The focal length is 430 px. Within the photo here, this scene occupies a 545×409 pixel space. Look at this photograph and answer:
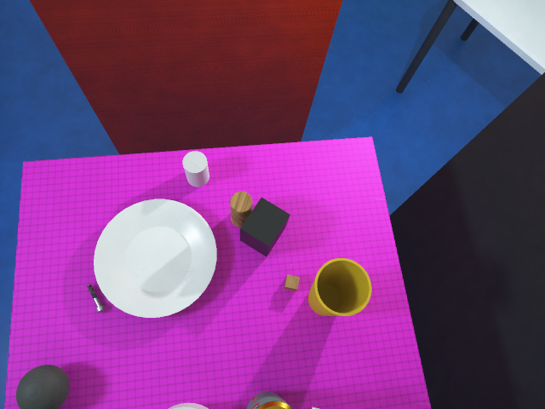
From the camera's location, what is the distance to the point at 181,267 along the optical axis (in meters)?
0.60

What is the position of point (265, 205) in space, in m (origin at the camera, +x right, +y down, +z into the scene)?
(-0.010, 0.002, 0.576)

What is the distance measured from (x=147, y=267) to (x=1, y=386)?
2.912 ft

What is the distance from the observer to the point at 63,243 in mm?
600

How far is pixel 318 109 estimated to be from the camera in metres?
1.52

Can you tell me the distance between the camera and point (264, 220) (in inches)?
22.42

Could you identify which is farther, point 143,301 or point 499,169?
point 499,169

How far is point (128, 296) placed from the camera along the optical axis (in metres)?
0.57

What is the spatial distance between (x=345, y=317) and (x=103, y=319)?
0.33 metres

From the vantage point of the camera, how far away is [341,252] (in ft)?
2.06

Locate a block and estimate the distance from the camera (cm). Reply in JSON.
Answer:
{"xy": [291, 283], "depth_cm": 58.9}

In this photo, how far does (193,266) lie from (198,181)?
12.2cm

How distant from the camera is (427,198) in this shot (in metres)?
0.97

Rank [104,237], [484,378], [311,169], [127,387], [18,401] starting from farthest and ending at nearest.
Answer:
[484,378] > [311,169] > [104,237] > [127,387] > [18,401]

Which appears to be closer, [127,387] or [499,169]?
[127,387]

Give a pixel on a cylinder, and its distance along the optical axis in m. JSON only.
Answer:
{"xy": [196, 169], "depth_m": 0.597}

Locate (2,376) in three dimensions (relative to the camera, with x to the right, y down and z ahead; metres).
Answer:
(-0.733, 0.465, 1.164)

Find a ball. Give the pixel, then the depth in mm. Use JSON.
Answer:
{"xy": [43, 388], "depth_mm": 490}

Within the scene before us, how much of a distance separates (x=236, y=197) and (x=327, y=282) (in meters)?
0.17

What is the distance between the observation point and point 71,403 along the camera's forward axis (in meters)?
0.54
